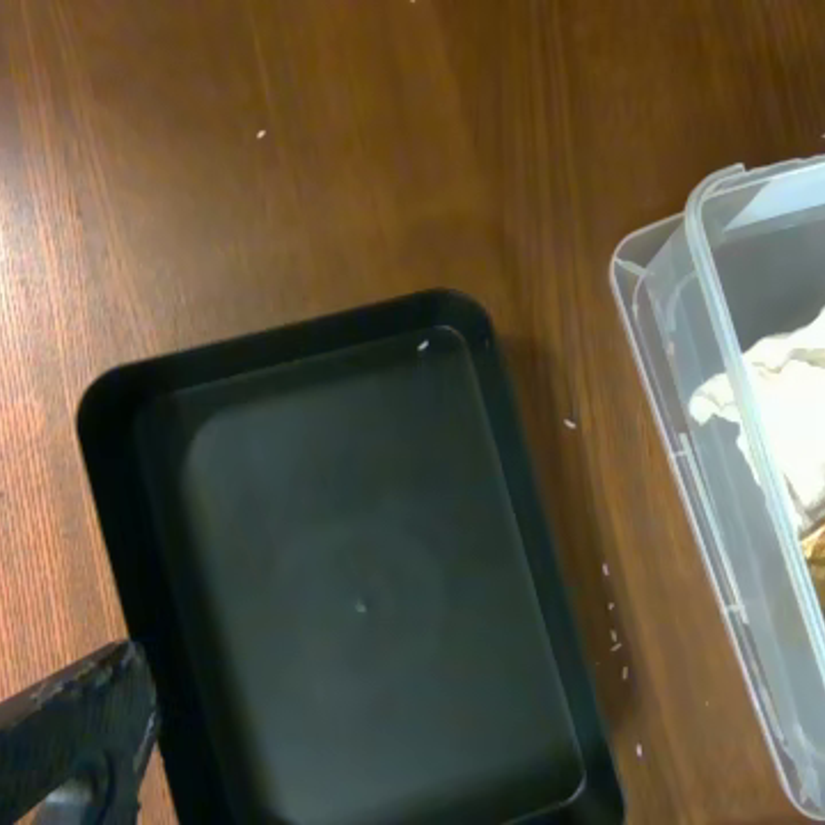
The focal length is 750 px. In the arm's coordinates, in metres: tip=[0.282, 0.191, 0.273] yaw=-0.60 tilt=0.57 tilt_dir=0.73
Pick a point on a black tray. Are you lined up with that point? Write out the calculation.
Black tray: at (342, 587)
Where the gripper would land: (438, 534)
Gap right in the image ≈ -0.046 m
Gap up in the image ≈ -0.027 m
Image right, in the arm's axes = (cos(yaw), sin(yaw)) = (cos(-0.60), sin(-0.60)) = (0.825, -0.565)
Image up, in the arm's axes = (-sin(yaw), cos(yaw)) = (0.565, 0.825)
Move = gap right × image right + gap up × image up = -0.046 × (0.825, -0.565) + (-0.027) × (0.565, 0.825) = (-0.053, 0.004) m
Target = tip + move = (0.282, 0.191) + (-0.053, 0.004) = (0.229, 0.195) m
Length of the move = √((-0.053)² + 0.004²) = 0.053 m
Lined up (within 0.02 m)? 0.053 ≥ 0.02, so no
